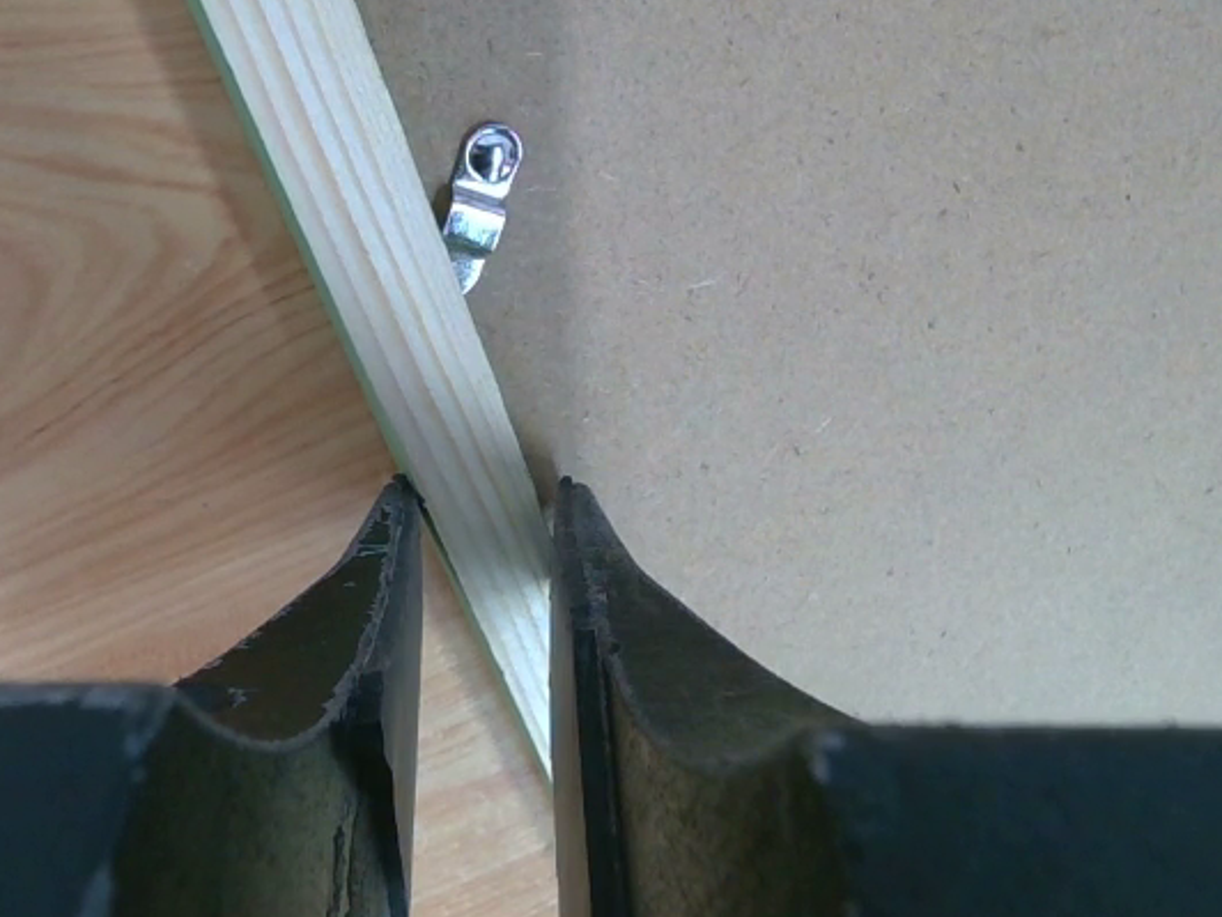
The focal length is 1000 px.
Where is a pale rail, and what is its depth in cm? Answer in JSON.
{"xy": [338, 173], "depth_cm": 12.1}
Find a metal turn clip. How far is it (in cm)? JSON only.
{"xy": [483, 198], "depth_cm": 13.2}
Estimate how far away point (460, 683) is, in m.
0.18
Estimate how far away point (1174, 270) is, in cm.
18.5
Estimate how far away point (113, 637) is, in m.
0.15
